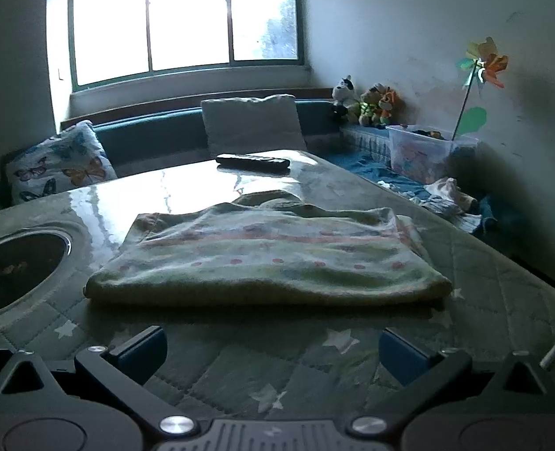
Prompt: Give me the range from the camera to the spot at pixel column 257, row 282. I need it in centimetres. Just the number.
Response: 25.0

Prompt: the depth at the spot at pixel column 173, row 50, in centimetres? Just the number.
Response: 245.6

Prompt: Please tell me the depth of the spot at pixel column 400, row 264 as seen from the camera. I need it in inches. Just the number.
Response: 10.8

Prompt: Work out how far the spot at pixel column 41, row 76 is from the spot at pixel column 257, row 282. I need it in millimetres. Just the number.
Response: 2232

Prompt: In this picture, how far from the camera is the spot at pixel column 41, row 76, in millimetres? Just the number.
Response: 1535

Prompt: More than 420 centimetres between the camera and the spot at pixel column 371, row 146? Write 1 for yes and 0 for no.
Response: 0

